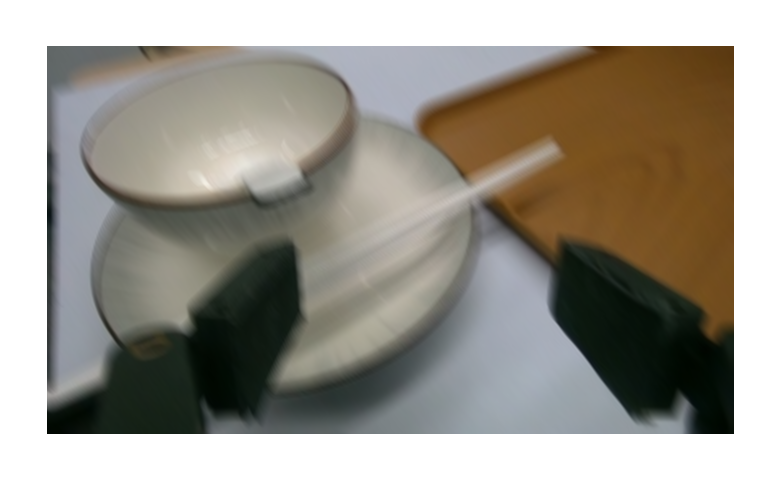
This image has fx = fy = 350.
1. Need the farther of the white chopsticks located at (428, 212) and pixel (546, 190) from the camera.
pixel (546, 190)
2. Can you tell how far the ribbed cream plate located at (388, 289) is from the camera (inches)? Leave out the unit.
7
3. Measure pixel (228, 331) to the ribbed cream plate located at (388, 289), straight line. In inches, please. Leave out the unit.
4
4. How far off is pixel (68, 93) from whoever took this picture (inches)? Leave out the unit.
12
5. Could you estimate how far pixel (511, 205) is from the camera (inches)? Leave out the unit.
8
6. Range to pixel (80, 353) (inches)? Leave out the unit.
6
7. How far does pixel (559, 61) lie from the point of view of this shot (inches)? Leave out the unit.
12
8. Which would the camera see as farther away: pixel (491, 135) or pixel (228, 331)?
pixel (491, 135)
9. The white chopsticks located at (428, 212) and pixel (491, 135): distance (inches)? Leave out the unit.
4
